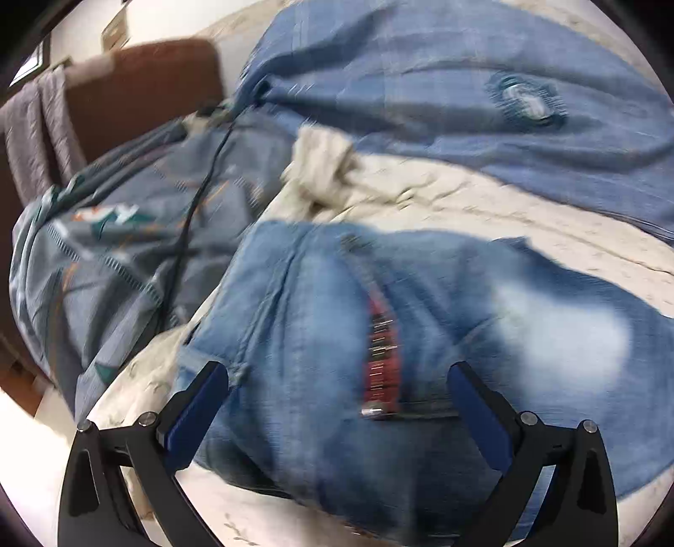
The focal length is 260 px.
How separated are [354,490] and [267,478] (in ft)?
0.138

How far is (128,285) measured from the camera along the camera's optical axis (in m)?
0.162

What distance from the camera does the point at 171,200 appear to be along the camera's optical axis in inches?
9.02

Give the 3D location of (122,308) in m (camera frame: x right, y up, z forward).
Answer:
(-0.170, -0.015, 0.154)

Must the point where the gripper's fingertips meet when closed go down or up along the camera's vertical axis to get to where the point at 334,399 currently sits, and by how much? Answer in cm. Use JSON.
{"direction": "down", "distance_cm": 2.0}

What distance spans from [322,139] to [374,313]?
0.266 m

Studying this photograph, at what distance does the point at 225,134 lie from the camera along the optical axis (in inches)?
13.64

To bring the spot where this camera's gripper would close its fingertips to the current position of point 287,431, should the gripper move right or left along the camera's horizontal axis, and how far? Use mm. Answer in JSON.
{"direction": "left", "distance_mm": 23}

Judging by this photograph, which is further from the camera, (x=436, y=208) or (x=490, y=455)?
(x=436, y=208)

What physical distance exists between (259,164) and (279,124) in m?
0.121

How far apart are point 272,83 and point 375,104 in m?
0.192

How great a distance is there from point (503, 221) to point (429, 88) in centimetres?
24.8

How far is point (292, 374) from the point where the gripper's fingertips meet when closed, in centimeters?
2.5

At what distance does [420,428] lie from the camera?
0.368 ft

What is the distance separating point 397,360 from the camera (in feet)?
0.416

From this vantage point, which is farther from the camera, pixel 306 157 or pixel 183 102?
pixel 183 102

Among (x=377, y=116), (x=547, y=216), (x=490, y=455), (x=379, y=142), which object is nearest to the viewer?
(x=490, y=455)

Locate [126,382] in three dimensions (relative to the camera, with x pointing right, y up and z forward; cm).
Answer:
(-15.3, -6.8, 13.4)

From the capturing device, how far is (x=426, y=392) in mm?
121

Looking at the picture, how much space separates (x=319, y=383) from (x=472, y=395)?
75 millimetres

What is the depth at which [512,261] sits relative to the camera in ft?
0.550

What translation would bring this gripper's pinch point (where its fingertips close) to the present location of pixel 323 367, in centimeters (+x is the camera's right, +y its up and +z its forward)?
(-0.7, -0.7, 0.1)

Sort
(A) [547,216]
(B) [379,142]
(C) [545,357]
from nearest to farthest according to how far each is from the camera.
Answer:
(C) [545,357]
(A) [547,216]
(B) [379,142]

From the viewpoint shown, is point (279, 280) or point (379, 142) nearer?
point (279, 280)

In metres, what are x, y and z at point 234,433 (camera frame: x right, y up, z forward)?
(-0.051, -0.072, 0.108)

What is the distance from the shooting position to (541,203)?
291 millimetres

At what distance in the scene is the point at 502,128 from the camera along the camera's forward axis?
0.939ft
